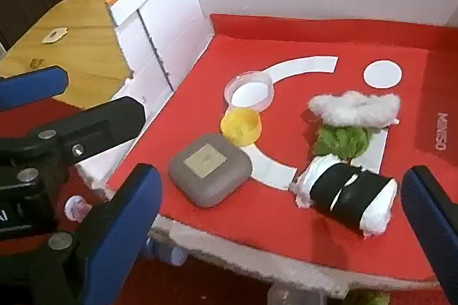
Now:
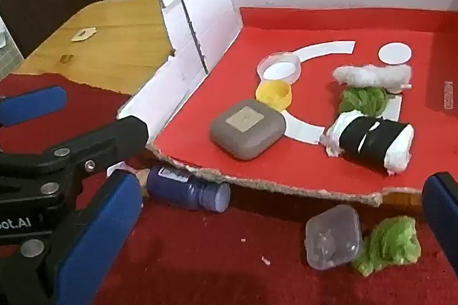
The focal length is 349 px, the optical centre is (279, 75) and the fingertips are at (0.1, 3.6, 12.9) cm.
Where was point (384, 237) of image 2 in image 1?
out of view
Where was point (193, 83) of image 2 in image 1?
[156, 104]
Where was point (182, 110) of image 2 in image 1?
[143, 137]
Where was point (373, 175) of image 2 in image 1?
[347, 233]
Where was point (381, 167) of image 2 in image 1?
[356, 227]
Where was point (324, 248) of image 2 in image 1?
out of view
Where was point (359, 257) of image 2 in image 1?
out of view
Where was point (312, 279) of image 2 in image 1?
out of view
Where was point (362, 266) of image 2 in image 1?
out of view
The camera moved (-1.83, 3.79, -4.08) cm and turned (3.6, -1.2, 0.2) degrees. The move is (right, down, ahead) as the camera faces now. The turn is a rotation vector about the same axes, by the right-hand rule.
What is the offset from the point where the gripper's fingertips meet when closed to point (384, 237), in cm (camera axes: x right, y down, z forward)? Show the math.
Match in image 1: out of view, so can't triangulate
Estimated depth ≈ 16.5 cm
Right of the camera ≈ 5.6 cm
Down from the camera ≈ 8.6 cm
From the fingertips = (right, down, depth) - fingertips = (5.6, 8.6, 16.5) - (0.1, 3.6, 12.9) = (5.5, 5.0, 3.6) cm
Between the fingers? no
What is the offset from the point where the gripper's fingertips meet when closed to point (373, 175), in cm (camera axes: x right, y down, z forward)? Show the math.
Match in image 1: (347, 233)
Lens distortion: too large to triangulate
Estimated depth ≈ 21.9 cm
Right of the camera ≈ 6.3 cm
Down from the camera ≈ 6.6 cm
From the fingertips = (right, down, depth) - fingertips = (6.3, 6.6, 21.9) - (0.1, 3.6, 12.9) = (6.2, 3.0, 9.0) cm
Between the fingers? no
